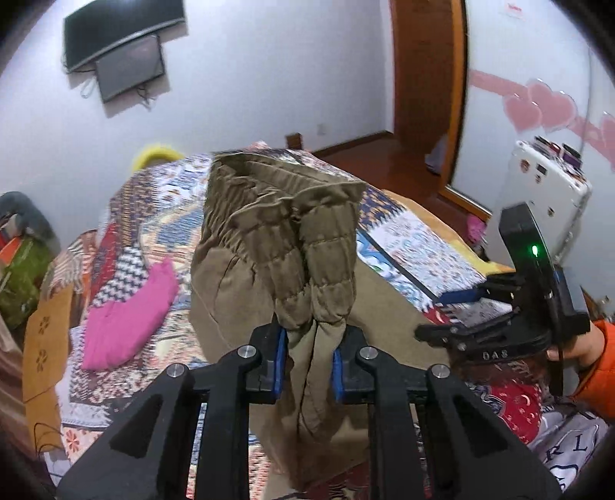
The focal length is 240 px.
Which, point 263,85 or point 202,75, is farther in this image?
point 263,85

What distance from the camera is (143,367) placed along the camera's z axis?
0.236m

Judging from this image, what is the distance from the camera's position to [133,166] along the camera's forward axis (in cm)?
107.4

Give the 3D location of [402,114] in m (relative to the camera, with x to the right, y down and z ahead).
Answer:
(0.881, -1.251, 1.851)

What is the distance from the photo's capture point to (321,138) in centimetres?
181.0

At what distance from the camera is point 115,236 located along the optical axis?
465mm

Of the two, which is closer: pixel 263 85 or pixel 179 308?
pixel 179 308

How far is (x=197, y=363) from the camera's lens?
225mm

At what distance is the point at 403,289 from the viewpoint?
0.307 m

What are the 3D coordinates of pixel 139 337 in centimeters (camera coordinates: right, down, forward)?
(-25.5, 13.5, 26.9)

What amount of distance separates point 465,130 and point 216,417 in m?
1.453

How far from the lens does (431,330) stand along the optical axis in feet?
0.624

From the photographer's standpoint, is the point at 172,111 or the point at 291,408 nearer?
the point at 291,408

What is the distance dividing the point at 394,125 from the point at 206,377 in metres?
2.465

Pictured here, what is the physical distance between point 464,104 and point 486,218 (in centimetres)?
66.2

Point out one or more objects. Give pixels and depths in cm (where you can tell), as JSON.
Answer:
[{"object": "pink cloth", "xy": [127, 312], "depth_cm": 32.8}, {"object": "orange-brown board", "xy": [45, 346]}, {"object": "bunched elastic waistband", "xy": [300, 246], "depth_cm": 9.2}, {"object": "white appliance", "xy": [546, 192]}]

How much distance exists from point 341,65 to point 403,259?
6.076ft

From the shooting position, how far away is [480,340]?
137 mm
